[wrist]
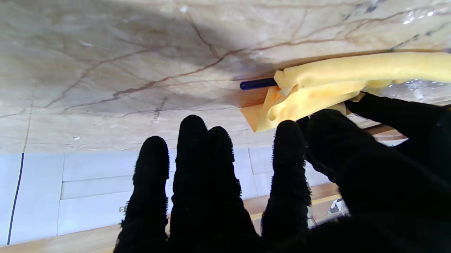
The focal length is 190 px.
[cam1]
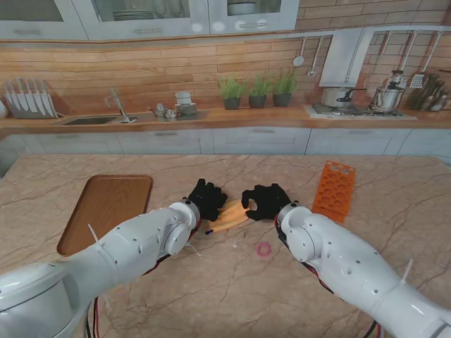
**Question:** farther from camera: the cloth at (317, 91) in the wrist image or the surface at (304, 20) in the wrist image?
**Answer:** cloth at (317, 91) in the wrist image

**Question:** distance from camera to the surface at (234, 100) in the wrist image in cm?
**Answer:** 17.6

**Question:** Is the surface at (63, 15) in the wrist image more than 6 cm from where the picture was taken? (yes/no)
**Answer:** Yes.

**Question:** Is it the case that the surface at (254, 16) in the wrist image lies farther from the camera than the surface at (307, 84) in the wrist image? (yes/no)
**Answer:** No.

